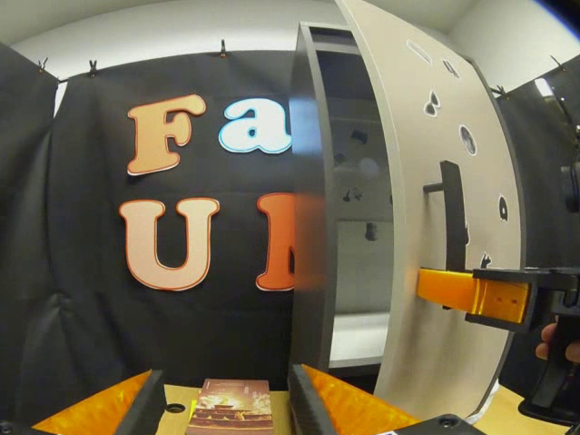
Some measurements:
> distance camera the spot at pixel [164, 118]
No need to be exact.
90 centimeters
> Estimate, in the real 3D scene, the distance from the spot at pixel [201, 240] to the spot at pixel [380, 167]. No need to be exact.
57 centimeters
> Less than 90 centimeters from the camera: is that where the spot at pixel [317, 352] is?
yes
